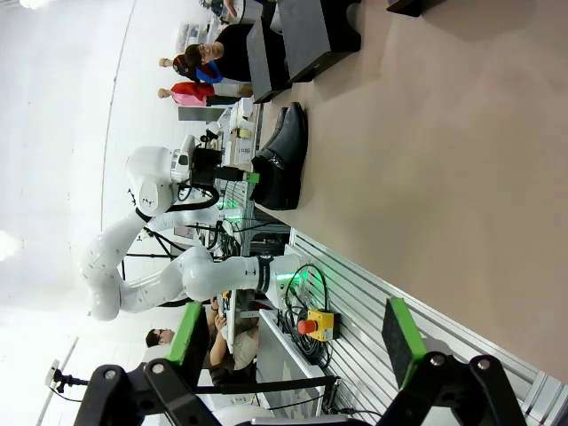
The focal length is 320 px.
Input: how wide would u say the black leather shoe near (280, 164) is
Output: about 11.7 cm
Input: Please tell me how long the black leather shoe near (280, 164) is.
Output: about 24.7 cm
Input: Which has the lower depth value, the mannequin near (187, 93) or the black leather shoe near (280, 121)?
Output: the black leather shoe
